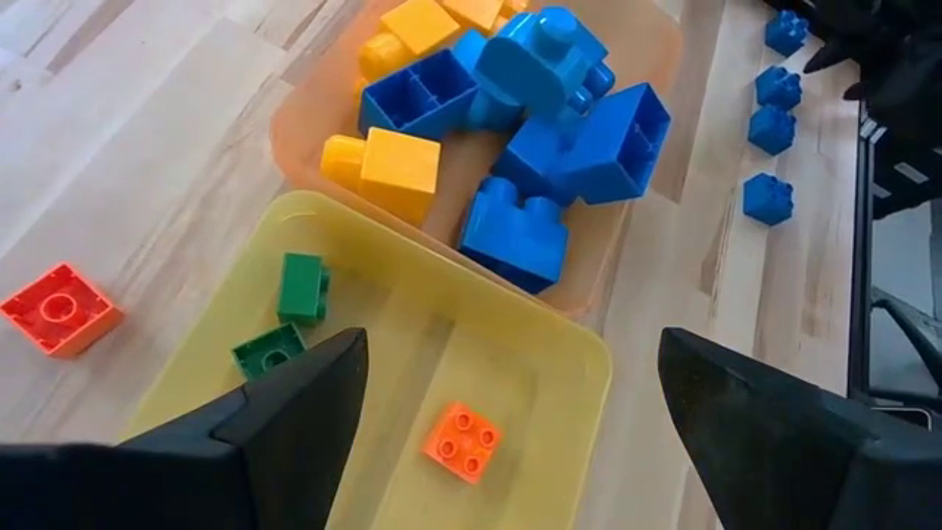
(1) How much jaw opening does the small green block at (305,274) require? A rough figure will do.
Solution: 2 cm
(2) The small green block at (305,274) length? A rough figure will do.
Solution: 4 cm
(3) I'd like to know the distance between the tiny blue block at (767,192) and the small green block at (305,274). A rough figure will do.
Solution: 36 cm
